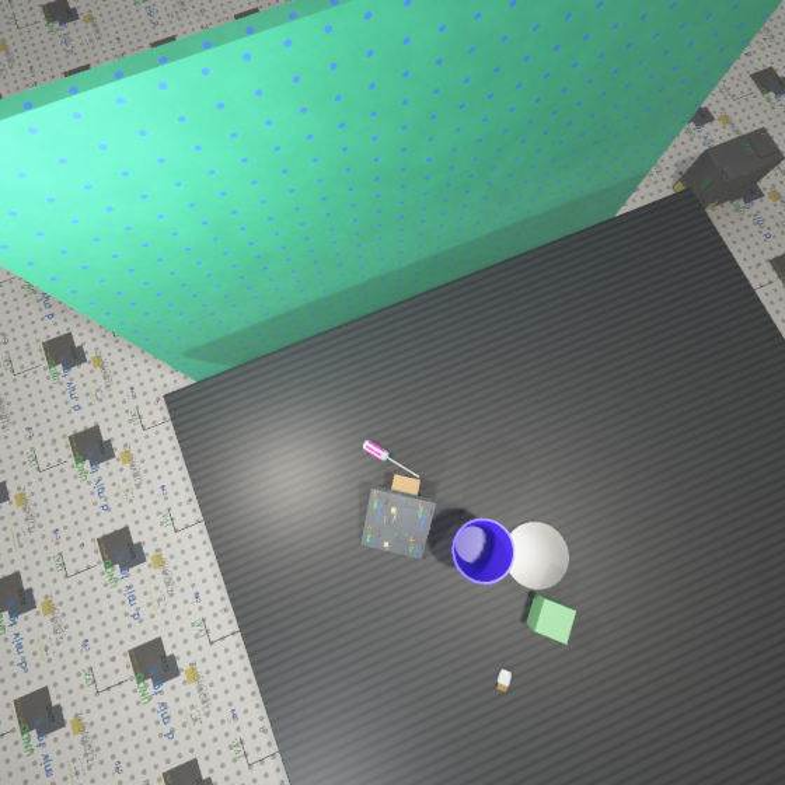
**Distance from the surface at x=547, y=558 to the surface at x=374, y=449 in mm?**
~316mm

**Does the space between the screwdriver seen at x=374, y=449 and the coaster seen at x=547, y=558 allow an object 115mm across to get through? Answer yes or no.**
yes

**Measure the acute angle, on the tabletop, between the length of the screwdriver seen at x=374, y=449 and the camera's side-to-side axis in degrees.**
~31 deg

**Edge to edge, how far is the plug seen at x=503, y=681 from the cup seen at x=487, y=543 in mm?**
~148mm

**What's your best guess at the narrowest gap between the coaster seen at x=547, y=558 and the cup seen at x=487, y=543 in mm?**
~19mm

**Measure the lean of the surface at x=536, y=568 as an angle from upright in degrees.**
~90 deg

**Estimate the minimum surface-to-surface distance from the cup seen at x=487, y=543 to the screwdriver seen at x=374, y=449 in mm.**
~100mm

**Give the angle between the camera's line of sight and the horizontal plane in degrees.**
~78 deg

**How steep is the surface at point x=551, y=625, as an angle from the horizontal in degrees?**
~0 deg

